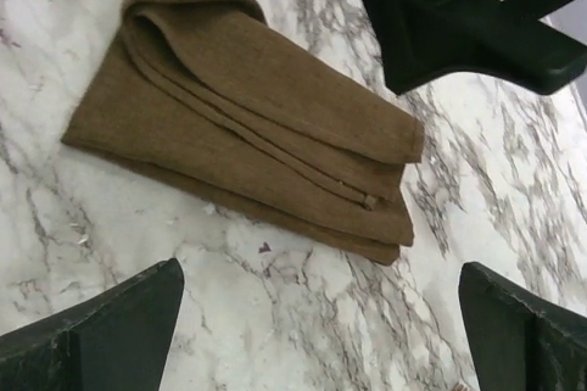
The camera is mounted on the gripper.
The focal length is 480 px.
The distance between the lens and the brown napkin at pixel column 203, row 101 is 32.7 centimetres.
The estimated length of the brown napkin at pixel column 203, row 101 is 22.4 centimetres.
